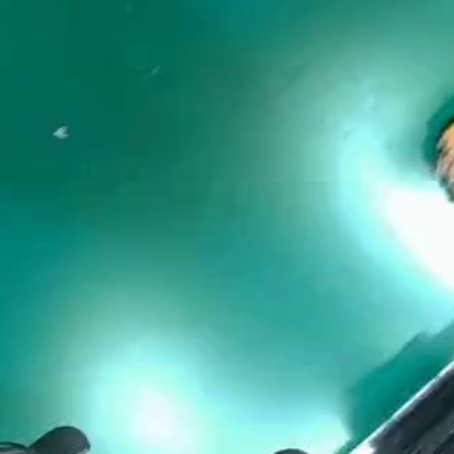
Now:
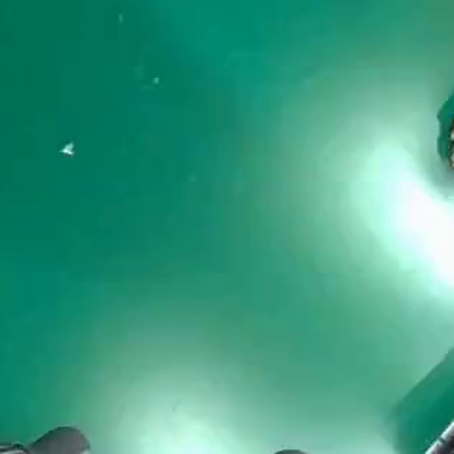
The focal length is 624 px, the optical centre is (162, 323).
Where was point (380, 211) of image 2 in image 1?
[361, 207]
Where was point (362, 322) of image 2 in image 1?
[331, 308]
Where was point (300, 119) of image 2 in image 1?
[296, 116]
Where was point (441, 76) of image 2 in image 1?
[437, 84]
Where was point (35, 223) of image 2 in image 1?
[27, 195]
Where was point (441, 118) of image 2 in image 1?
[431, 125]
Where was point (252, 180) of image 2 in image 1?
[242, 169]
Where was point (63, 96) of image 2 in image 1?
[68, 77]
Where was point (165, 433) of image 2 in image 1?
[131, 397]
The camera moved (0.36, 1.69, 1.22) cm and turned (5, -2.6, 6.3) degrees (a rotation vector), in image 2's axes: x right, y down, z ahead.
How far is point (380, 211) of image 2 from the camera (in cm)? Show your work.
Same point in image 1: (361, 207)
Lens distortion: small
Corrected for the turn = (361, 207) rotated by (-5, 2.6, -6.3) degrees = (379, 239)
Shift in y = 239 - 211 = 28 px
Pixels from centre = 239 - 323 = -84 px
Depth = (focal length * move down - pixels from centre * move ahead) / shift = (624 * 1.69 - (-84) * 1.22) / 28 = (1054.56 - (-102.48)) / 28 = 1157.04 / 28 = 41.3 cm
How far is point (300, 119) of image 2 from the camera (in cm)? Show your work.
Same point in image 1: (296, 116)
Lens distortion: small
Corrected for the turn = (296, 116) rotated by (-5, 2.6, -6.3) degrees = (302, 158)
Shift in y = 158 - 119 = 39 px
Pixels from centre = 158 - 323 = -165 px
Depth = (focal length * move down - pixels from centre * move ahead) / shift = (624 * 1.69 - (-165) * 1.22) / 39 = (1054.56 - (-201.3)) / 39 = 1255.86 / 39 = 32.2 cm
